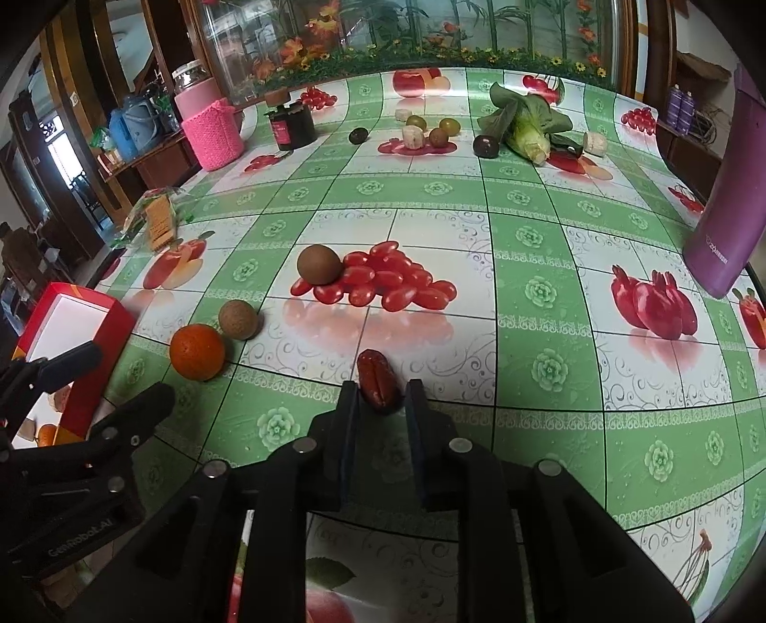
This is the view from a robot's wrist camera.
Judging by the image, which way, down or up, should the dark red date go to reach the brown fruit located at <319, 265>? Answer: up
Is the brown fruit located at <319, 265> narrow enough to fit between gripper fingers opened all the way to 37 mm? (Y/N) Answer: Y
